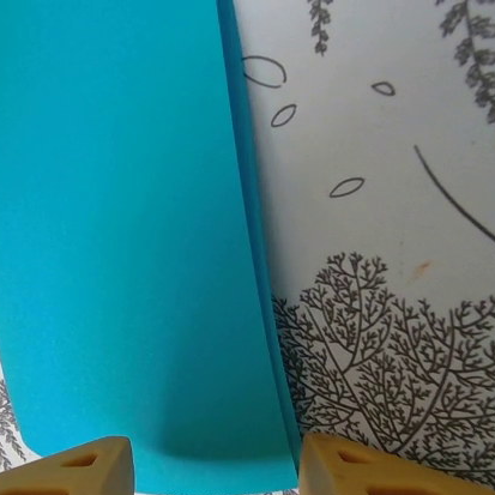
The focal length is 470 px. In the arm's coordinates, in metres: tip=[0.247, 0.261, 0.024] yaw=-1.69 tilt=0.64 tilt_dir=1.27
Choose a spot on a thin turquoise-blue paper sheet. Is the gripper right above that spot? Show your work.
Thin turquoise-blue paper sheet: at (95, 132)
Spot straight below the gripper: (237, 440)
Gap right in the picture ≈ -0.034 m
Gap up in the picture ≈ 0.060 m
Picture right, in the arm's axes = (cos(yaw), sin(yaw)) = (cos(-1.69), sin(-1.69)) = (-0.119, -0.993)
Picture up, in the arm's axes = (-sin(yaw), cos(yaw)) = (0.993, -0.119)
Move = gap right · picture right + gap up · picture up = -0.034 · (-0.119, -0.993) + 0.060 · (0.993, -0.119) = (0.064, 0.027) m
Goal = tip + move = (0.247, 0.261) + (0.064, 0.027) = (0.311, 0.288) m
Distance to move = √(0.064² + 0.027²) = 0.069 m
Lined up (within 0.02 m)? 0.069 ≥ 0.02, so no
